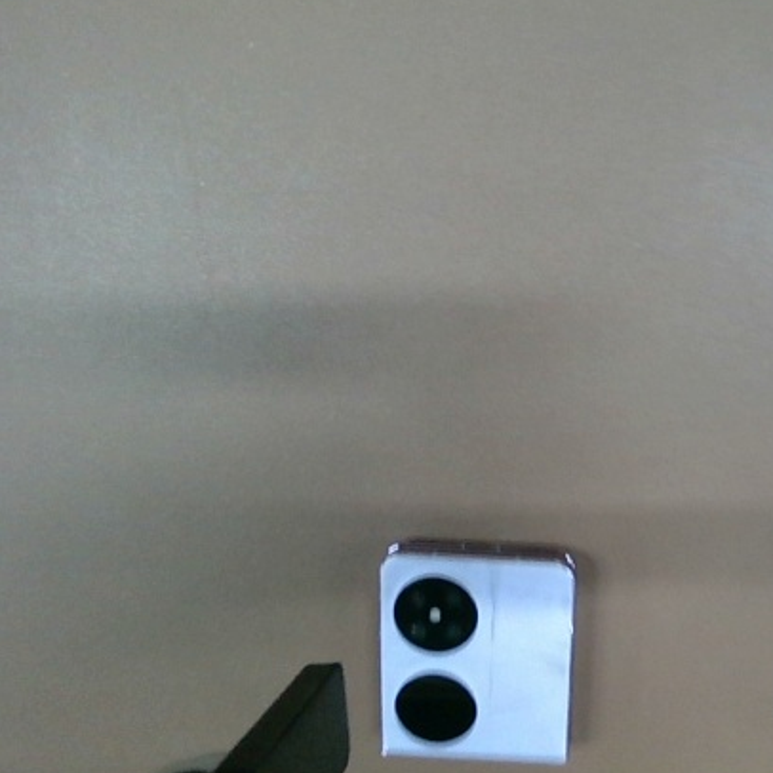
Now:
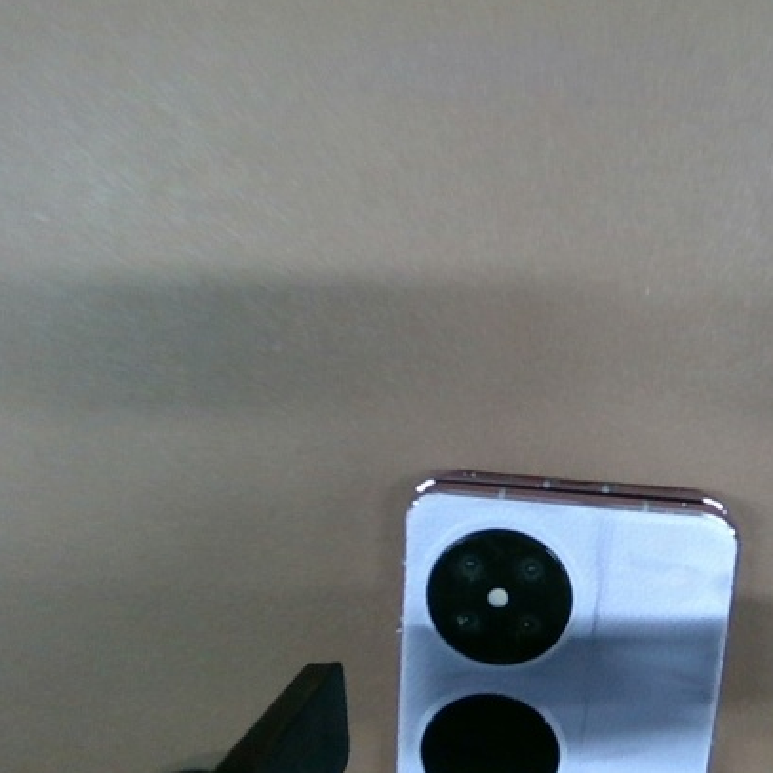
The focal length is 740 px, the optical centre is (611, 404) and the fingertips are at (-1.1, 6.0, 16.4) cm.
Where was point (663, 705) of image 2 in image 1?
[536, 678]
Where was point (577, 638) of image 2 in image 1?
[482, 638]
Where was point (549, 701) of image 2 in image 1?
[469, 676]
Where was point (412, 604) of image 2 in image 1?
[385, 619]
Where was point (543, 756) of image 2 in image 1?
[467, 710]
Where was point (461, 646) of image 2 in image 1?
[415, 642]
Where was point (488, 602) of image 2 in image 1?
[429, 617]
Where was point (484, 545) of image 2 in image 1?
[425, 585]
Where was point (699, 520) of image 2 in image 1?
[552, 569]
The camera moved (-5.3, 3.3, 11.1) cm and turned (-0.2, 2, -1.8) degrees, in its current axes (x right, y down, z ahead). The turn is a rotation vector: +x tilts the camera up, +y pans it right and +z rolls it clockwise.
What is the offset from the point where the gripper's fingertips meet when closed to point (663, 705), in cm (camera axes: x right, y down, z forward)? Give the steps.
Match in image 1: (536, 678)
Lens distortion: small
With the camera's turn undone = (536, 678) rotated by (0.2, -2, 1.8) degrees = (501, 673)
Disparity in x = 501 - 663 = -162 px
Pixels from centre = 501 - 611 = -110 px
Depth = (focal length * move right - pixels from centre * move ahead) / disparity = (740 * (-5.3) - (-110) * 11.1) / (-162) = (-3922 - (-1221)) / (-162) = -2701 / (-162) = 16.7 cm
Right of the camera = (x - centre x) * depth / focal length = (663 - 611) * 16.7 / 740 = 1.2 cm
Down from the camera = (y - centre y) * depth / focal length = (705 - 404) * 16.7 / 740 = 6.8 cm
From the fingertips = (right, down, depth) - fingertips = (1.2, 6.8, 16.7) - (-1.1, 6.0, 16.4) = (2.3, 0.8, 0.3) cm
If I closed now, would that point be between the fingertips? maybe
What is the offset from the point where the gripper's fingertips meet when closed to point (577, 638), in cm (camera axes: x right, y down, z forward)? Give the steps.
Match in image 1: (482, 638)
Lens distortion: small
With the camera's turn undone = (482, 638) rotated by (0.2, -2, 1.8) degrees = (448, 632)
Disparity in x = 448 - 577 = -129 px
Pixels from centre = 448 - 611 = -163 px
Depth = (focal length * move right - pixels from centre * move ahead) / disparity = (740 * (-5.3) - (-163) * 11.1) / (-129) = (-3922 - (-1809.3)) / (-129) = -2112.7 / (-129) = 16.4 cm
Right of the camera = (x - centre x) * depth / focal length = (577 - 611) * 16.4 / 740 = -0.8 cm
Down from the camera = (y - centre y) * depth / focal length = (638 - 404) * 16.4 / 740 = 5.2 cm
From the fingertips = (right, down, depth) - fingertips = (-0.8, 5.2, 16.4) - (-1.1, 6.0, 16.4) = (0.3, -0.8, 0.0) cm
If I closed now, would that point be between the fingertips? yes
